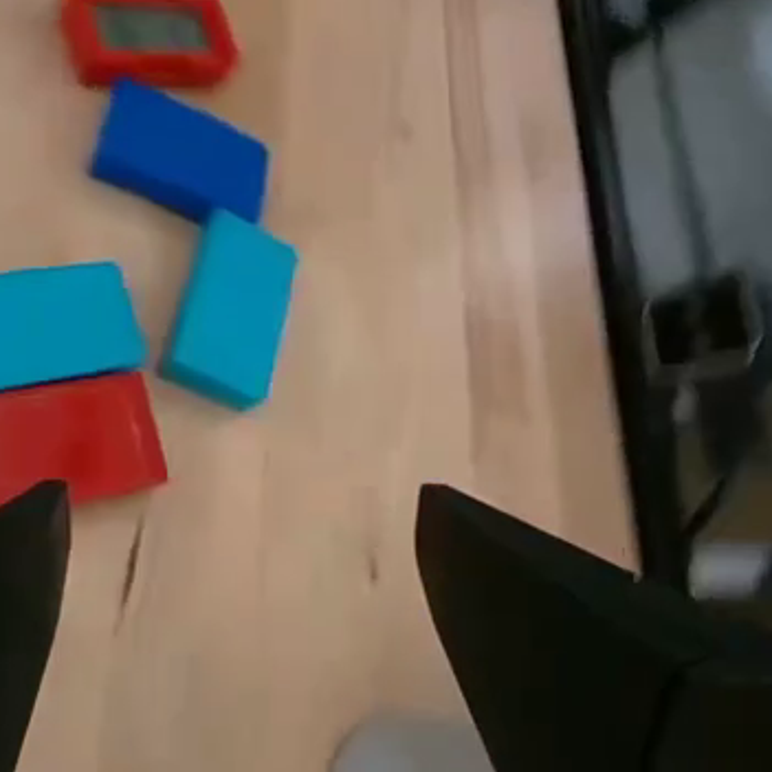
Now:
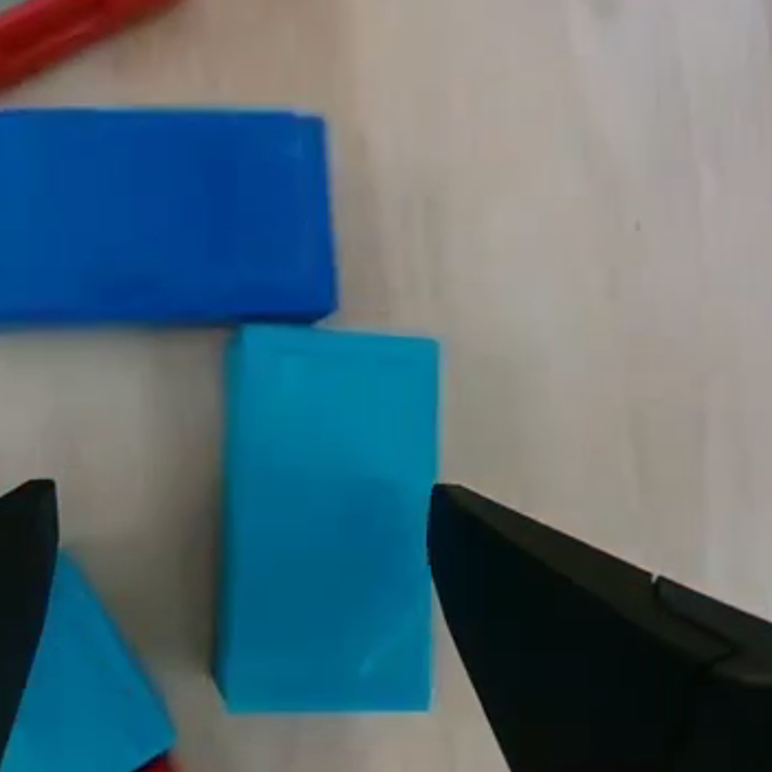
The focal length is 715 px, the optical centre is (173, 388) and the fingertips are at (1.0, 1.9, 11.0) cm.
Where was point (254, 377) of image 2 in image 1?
[217, 232]
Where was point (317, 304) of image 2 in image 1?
[251, 212]
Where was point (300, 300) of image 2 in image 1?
[244, 209]
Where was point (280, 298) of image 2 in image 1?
[235, 205]
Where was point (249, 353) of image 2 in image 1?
[216, 221]
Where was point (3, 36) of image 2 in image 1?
[144, 61]
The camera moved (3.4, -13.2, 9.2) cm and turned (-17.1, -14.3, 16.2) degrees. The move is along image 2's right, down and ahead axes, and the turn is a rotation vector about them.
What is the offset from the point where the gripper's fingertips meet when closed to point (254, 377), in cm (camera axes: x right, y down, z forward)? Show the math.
In image 1: (217, 232)
Lens distortion: small
Without the rotation = (217, 232) rotated by (17.1, 14.3, -16.2) degrees = (331, -61)
Parallax in y = -61 - 377 = -438 px
Pixels from centre = -61 - 388 = -449 px
Depth = (focal length * move down - pixels from centre * move ahead) / parallax = (715 * (-13.2) - (-449) * 9.2) / (-438) = (-9438 - (-4130.8)) / (-438) = -5307.2 / (-438) = 12.1 cm
Right of the camera = (x - centre x) * depth / focal length = (254 - 173) * 12.1 / 715 = 1.4 cm
Down from the camera = (y - centre y) * depth / focal length = (377 - 388) * 12.1 / 715 = -0.2 cm
Offset = (right, down, depth) - fingertips = (1.4, -0.2, 12.1) - (1.0, 1.9, 11.0) = (0.4, -2.1, 1.1) cm
Is that point where the fingertips would close? no
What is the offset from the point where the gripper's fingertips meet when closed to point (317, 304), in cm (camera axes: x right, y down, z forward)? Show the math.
In image 1: (251, 212)
Lens distortion: small
Without the rotation = (251, 212) rotated by (17.1, 14.3, -16.2) degrees = (365, -104)
Parallax in y = -104 - 304 = -408 px
Pixels from centre = -104 - 388 = -492 px
Depth = (focal length * move down - pixels from centre * move ahead) / parallax = (715 * (-13.2) - (-492) * 9.2) / (-408) = (-9438 - (-4526.4)) / (-408) = -4911.6 / (-408) = 12.0 cm
Right of the camera = (x - centre x) * depth / focal length = (317 - 173) * 12.0 / 715 = 2.4 cm
Down from the camera = (y - centre y) * depth / focal length = (304 - 388) * 12.0 / 715 = -1.4 cm
Offset = (right, down, depth) - fingertips = (2.4, -1.4, 12.0) - (1.0, 1.9, 11.0) = (1.4, -3.3, 1.0) cm
Is that point where the fingertips would close? no
